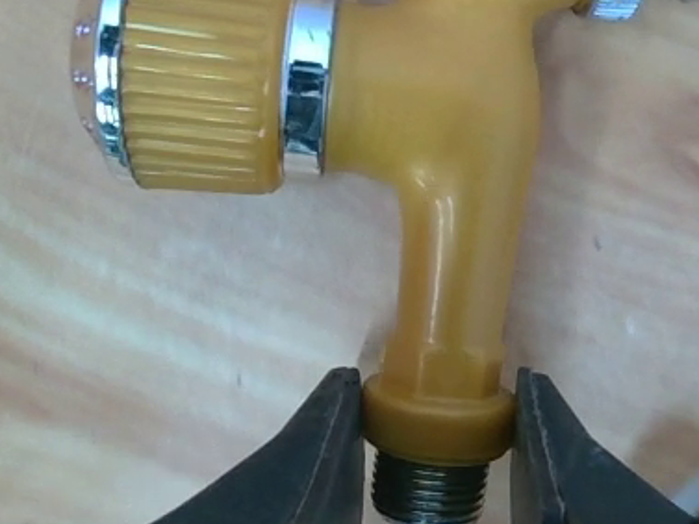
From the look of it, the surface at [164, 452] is seventeen centimetres from the camera.
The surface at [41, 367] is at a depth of seventeen centimetres.
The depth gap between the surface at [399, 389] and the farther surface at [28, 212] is three centimetres.
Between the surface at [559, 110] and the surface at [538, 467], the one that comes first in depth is the surface at [538, 467].
